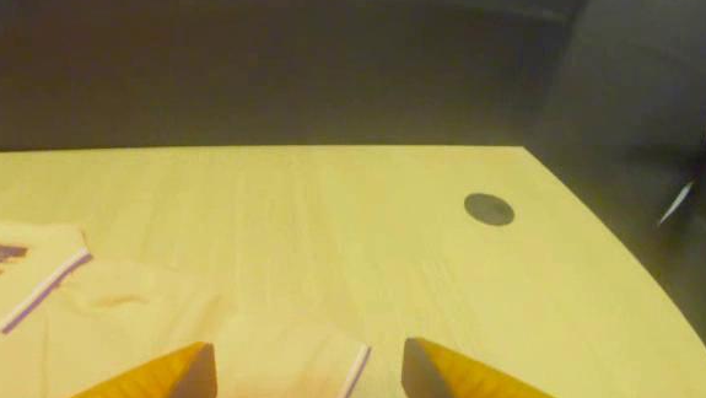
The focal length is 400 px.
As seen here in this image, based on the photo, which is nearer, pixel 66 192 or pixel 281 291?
pixel 281 291

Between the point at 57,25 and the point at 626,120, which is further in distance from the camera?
the point at 626,120

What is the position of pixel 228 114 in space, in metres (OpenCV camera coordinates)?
(-0.132, -0.103, 0.400)

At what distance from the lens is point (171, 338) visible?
0.213m

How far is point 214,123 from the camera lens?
1.320ft

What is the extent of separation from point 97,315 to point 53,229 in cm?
12.0

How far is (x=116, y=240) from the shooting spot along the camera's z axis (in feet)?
0.912

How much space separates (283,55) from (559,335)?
37.3cm

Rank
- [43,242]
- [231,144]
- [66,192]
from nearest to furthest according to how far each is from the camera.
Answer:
[43,242] < [66,192] < [231,144]

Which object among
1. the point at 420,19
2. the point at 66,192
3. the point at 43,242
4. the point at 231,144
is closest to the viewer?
the point at 43,242

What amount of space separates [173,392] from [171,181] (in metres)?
0.298

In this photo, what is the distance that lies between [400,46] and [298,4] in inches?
4.62

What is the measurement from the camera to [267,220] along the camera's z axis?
32.4cm

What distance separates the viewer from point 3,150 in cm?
34.8

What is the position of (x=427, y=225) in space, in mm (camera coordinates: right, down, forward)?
(66, 26, 342)

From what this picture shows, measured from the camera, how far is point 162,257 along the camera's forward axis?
27.2cm

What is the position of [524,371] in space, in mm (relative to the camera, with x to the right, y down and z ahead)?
(116, 128, 218)

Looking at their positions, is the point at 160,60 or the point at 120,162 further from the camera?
the point at 120,162

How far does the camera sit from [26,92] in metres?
0.310

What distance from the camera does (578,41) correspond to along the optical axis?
399mm

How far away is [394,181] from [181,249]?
0.723 ft

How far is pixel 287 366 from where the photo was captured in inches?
8.32

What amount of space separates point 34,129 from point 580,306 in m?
0.590
